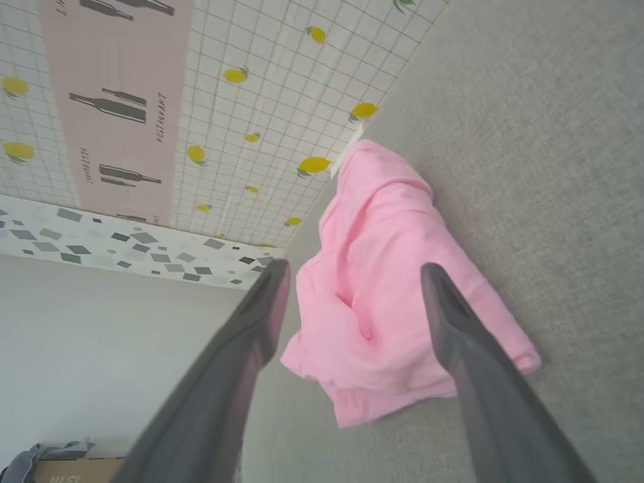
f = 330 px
[INFO] farthest of the spot at pixel (605,278) and the spot at pixel (238,143): spot at pixel (238,143)
[INFO] farthest of the spot at pixel (471,378) and the spot at pixel (298,107): spot at pixel (298,107)
[INFO] farthest of the spot at pixel (488,460) and the spot at pixel (545,225): spot at pixel (545,225)
[INFO] viewer distance to the spot at pixel (618,261) (mm): 116
[INFO] Euclidean the spot at pixel (545,225)–the spot at pixel (488,460) (mm): 122
[INFO] point-to-point distance the spot at pixel (618,261)–the spot at pixel (298,107) (mm): 884
[INFO] the spot at pixel (605,278) ↔ the spot at pixel (238,143) distance (mm): 1005
